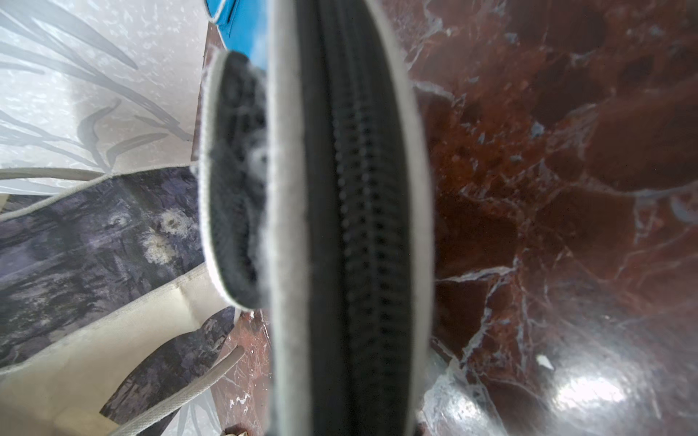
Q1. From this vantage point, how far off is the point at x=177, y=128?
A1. approx. 52.9 cm

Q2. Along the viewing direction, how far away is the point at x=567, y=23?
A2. approx. 10.5 cm

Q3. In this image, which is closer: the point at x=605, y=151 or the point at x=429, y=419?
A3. the point at x=605, y=151

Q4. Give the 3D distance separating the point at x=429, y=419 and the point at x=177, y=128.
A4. approx. 63.2 cm

